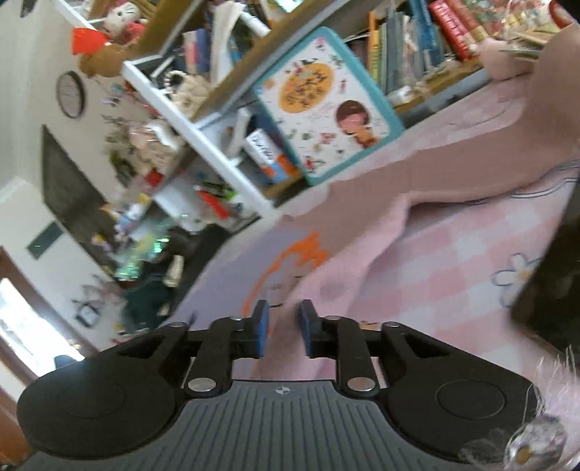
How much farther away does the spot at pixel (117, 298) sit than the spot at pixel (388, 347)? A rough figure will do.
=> 221 centimeters.
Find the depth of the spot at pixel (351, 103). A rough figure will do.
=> 47 centimeters.
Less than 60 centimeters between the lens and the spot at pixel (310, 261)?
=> Yes.
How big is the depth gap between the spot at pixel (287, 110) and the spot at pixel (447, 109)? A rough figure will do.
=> 18 centimeters.
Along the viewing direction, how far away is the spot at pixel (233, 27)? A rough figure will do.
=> 49 centimeters.
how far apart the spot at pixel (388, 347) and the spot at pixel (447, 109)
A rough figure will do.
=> 48 centimeters.
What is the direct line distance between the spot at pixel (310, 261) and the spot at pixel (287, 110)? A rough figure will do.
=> 39 centimeters.
